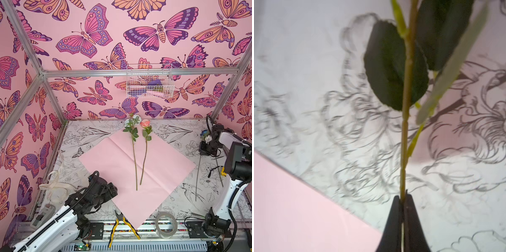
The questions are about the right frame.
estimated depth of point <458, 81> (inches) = 3.2
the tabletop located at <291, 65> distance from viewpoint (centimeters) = 11.9
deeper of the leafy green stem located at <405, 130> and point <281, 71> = point <281, 71>
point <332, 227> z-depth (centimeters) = 16.5
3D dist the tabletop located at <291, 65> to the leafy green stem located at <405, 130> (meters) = 0.099
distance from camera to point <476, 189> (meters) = 0.099
